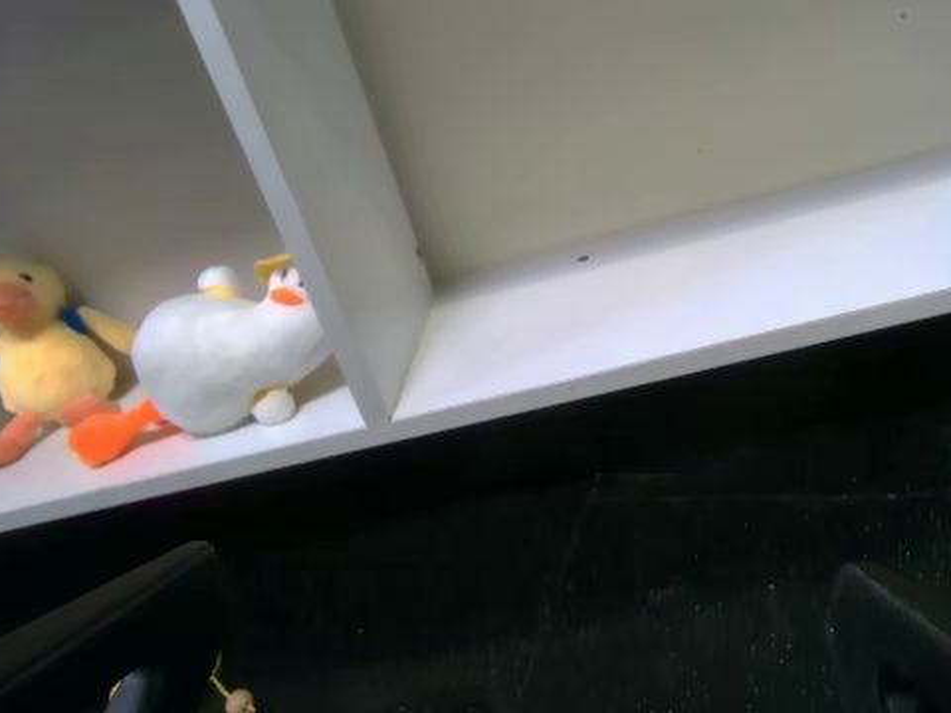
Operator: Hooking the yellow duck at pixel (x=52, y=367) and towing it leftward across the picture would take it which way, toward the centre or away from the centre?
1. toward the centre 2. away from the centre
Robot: 2
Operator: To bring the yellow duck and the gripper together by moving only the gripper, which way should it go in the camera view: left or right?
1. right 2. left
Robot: 2
